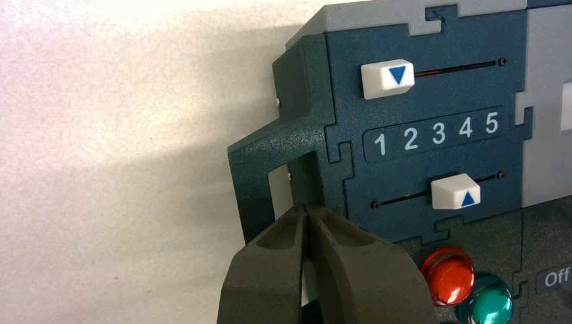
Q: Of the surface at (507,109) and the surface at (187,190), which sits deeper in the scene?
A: the surface at (187,190)
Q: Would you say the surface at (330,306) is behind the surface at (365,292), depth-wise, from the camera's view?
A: yep
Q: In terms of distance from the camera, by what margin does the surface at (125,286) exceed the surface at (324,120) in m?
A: 0.079 meters
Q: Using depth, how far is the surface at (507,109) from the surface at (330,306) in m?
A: 0.112 meters
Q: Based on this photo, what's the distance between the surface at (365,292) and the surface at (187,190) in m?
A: 0.141 meters
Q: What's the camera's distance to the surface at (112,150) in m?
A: 0.170 meters
